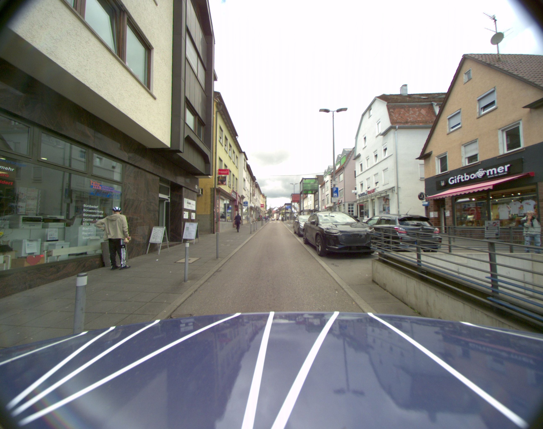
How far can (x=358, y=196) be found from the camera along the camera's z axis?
28.2 m

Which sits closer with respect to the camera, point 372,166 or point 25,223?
point 25,223

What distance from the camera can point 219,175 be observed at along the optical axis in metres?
15.3

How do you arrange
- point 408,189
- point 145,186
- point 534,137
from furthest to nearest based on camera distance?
1. point 408,189
2. point 534,137
3. point 145,186

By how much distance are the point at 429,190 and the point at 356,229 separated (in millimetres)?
13647

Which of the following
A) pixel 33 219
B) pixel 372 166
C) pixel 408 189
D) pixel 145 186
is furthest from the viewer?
pixel 372 166

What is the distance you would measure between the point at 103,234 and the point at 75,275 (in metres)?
1.07

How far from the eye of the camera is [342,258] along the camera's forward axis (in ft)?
22.8

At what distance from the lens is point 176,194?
382 inches

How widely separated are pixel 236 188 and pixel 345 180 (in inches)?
816

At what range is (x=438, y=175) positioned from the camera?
14.4 metres

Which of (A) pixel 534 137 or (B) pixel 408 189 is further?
(B) pixel 408 189

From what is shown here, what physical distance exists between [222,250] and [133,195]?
4.13m

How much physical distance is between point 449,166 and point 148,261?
61.6 ft

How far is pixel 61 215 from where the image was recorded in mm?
7116

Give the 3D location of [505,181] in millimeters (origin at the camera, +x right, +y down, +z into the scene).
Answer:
(11876, -1765, 9717)

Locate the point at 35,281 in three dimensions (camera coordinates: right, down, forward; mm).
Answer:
(-4693, 1284, 3781)

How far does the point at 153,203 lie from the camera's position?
7424 millimetres

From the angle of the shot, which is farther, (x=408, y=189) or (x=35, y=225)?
(x=408, y=189)

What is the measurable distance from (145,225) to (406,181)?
22.4 meters

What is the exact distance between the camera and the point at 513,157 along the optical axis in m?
9.81

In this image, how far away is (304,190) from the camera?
20.9 m

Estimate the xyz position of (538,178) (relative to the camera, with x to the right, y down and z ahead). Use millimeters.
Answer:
(12312, -1782, 8839)
